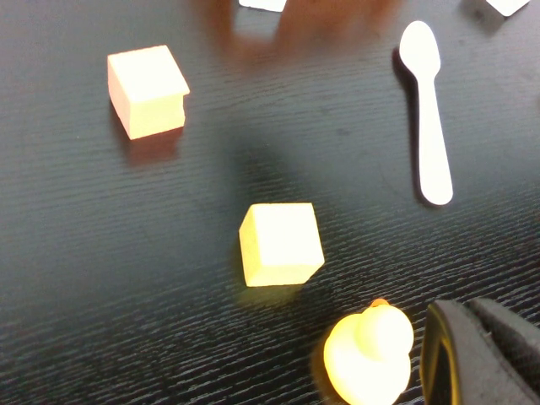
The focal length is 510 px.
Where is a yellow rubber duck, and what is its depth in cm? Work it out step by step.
Location: (369, 354)
Opposite edges: (323, 352), (409, 352)
Apparent size = 409 - 323 = 86 px
Actual size ~ 4.6 cm
Depth = focal length * actual size / apparent size = 510 * 4.6 / 86 = 27.3 cm
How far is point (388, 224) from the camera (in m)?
0.348
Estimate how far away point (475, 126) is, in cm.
41.6
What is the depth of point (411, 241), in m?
0.346
